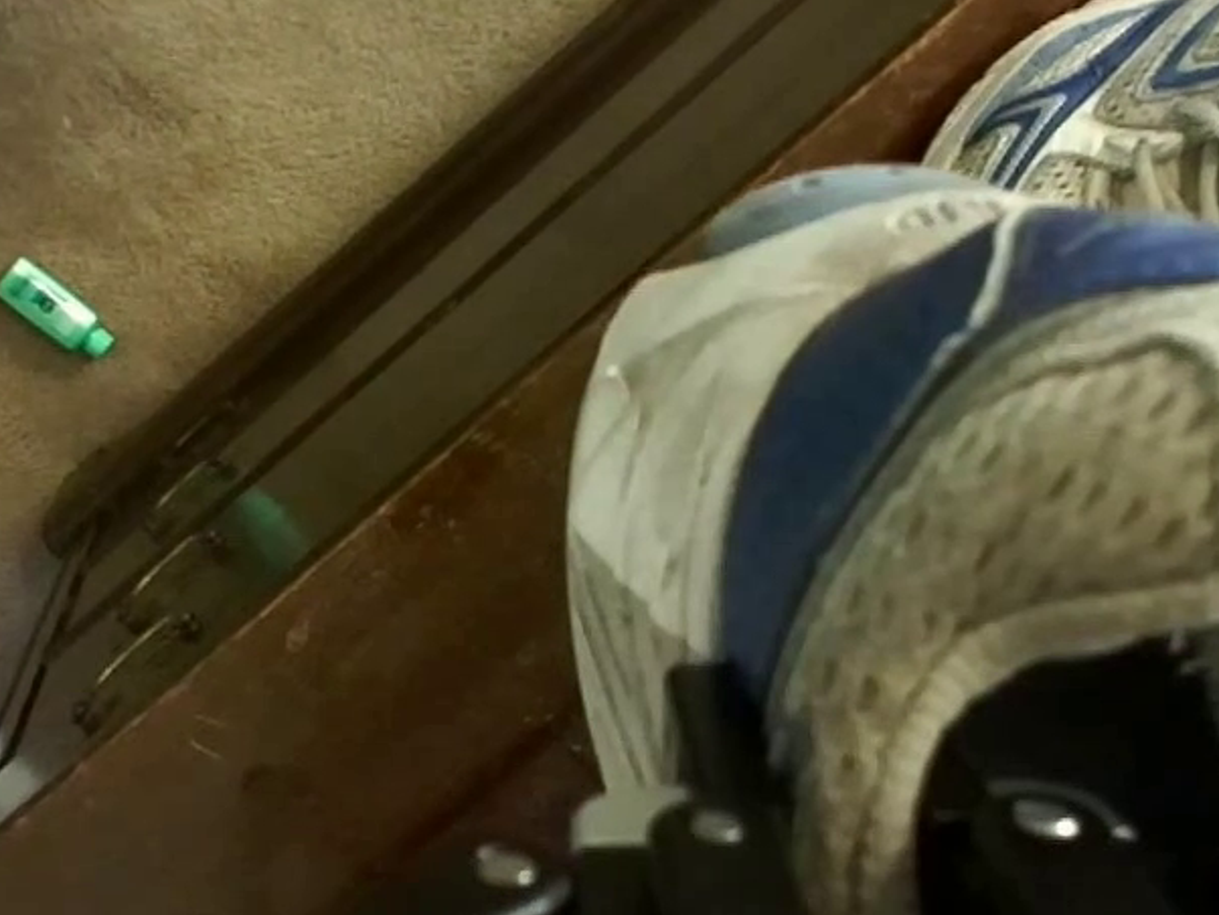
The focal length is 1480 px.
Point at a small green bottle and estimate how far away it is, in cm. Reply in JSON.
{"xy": [51, 310], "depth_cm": 123.3}
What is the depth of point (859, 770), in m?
0.132
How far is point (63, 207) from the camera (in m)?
1.229
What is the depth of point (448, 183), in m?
1.173
